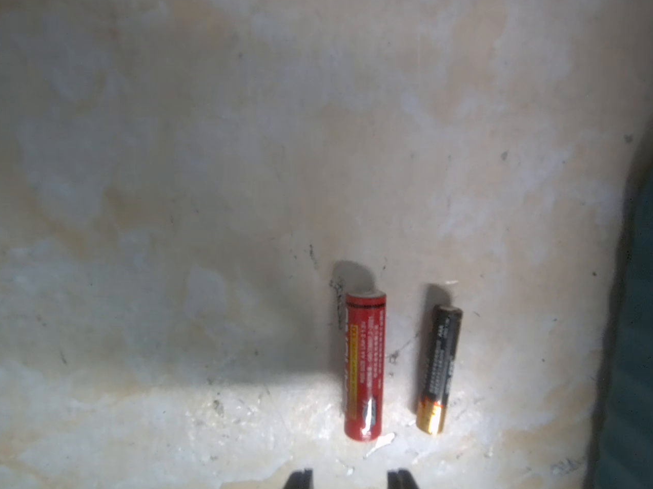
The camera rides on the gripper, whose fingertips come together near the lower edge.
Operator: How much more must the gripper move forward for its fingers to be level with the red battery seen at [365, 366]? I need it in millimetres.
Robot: 27 mm
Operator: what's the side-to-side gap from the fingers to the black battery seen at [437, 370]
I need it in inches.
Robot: 1.0 in to the right
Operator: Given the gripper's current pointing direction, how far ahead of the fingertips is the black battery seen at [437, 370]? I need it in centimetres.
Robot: 3.1 cm
